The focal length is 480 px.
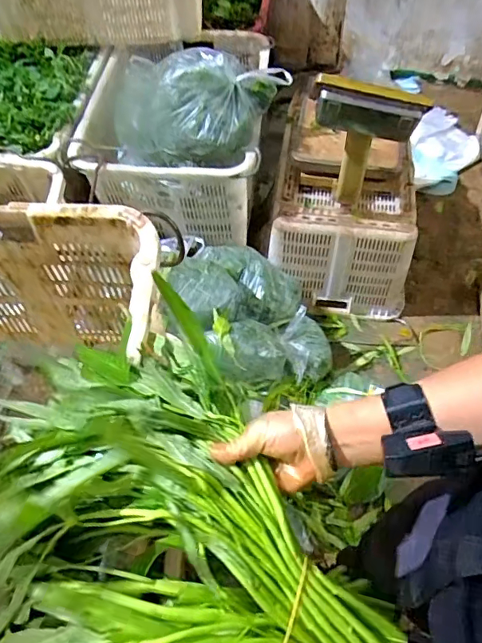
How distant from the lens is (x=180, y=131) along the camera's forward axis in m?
1.183

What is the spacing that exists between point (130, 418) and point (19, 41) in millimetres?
1464

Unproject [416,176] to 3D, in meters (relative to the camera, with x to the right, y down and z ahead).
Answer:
(0.733, -0.602, 1.954)

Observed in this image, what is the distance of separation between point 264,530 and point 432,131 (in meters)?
2.126

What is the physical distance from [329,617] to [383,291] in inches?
46.33

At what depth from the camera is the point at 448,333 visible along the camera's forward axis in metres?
1.489

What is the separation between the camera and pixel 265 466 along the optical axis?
44.1 cm

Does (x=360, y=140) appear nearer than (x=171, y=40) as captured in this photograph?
Yes

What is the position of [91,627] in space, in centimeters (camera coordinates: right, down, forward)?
(-10.9, 22.5, 36.8)

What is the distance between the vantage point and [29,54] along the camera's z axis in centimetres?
144.2

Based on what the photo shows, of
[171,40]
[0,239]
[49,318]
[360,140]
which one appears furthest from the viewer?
[171,40]

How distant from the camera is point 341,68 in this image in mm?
2117

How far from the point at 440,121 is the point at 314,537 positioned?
73.02 inches

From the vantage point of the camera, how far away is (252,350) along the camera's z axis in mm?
1146

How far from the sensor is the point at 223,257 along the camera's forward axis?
134.5 centimetres

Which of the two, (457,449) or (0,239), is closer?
(457,449)

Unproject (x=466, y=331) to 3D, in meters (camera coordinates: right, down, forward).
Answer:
(0.701, 0.032, 1.454)

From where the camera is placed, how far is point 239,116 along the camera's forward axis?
1.191 m

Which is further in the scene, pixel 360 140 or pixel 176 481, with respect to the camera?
pixel 360 140

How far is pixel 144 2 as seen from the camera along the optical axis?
137.8 centimetres

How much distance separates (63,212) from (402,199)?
1.006 m

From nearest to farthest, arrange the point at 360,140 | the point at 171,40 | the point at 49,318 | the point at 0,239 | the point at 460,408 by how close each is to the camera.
the point at 460,408
the point at 0,239
the point at 49,318
the point at 360,140
the point at 171,40

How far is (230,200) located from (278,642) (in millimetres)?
1079
